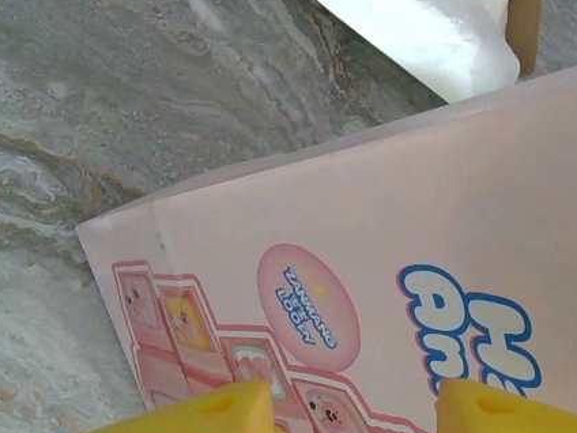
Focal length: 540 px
**Question:** Could you estimate how far the bag seen at column 449, row 222 is from the camera?
1: 0.243 metres 2: 0.120 metres
**Answer:** 2

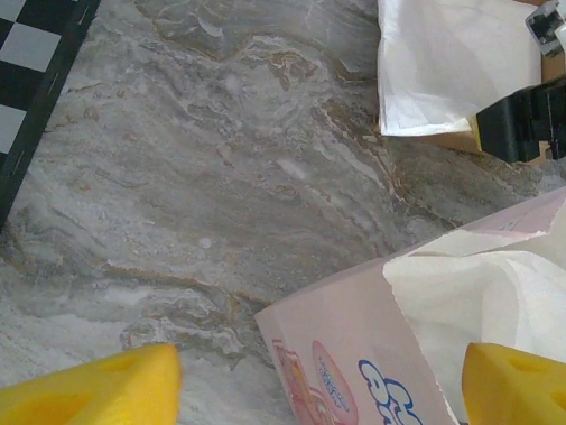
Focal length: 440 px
**Question:** Could you estimate how far pixel column 343, row 182 is from the camera?
1: 0.315 metres 2: 0.672 metres 3: 0.460 metres 4: 0.982 metres
**Answer:** 3

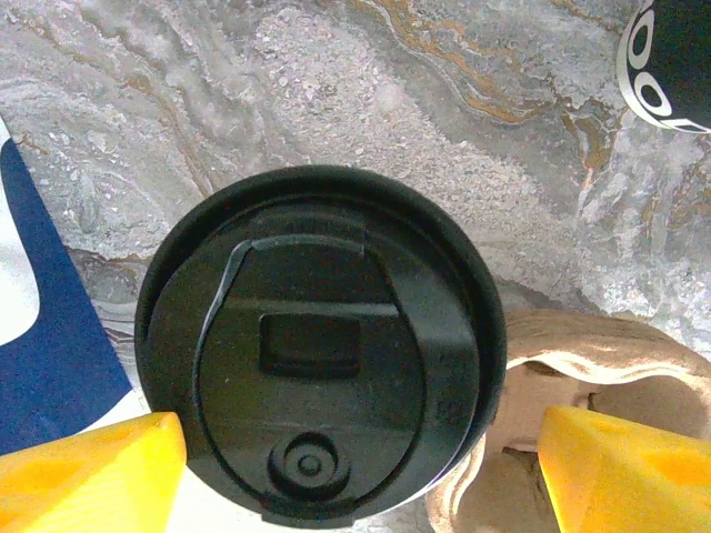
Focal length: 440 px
**Question:** Could you estimate how far the round black plastic lid seen at column 317, row 344 is from the camera?
1: 0.184 metres 2: 0.087 metres 3: 0.390 metres
**Answer:** 2

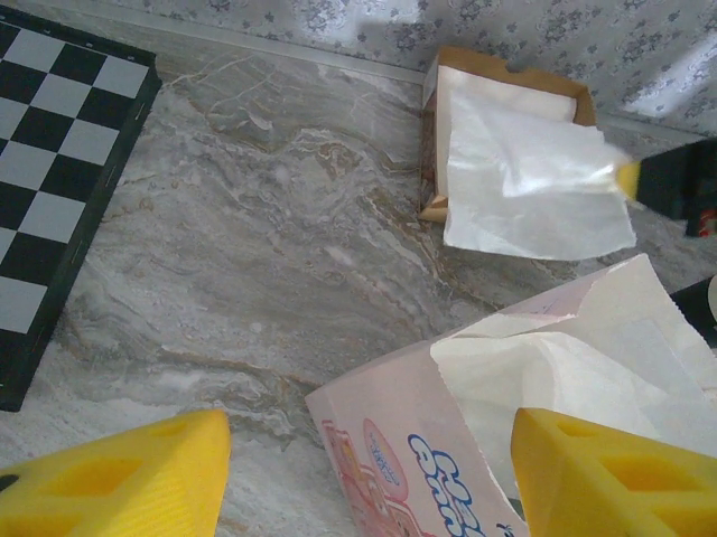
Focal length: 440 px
**Question:** Could you estimate how far the white paper bag seen at column 417, row 451 is from the camera?
1: 0.194 metres 2: 0.386 metres
**Answer:** 1

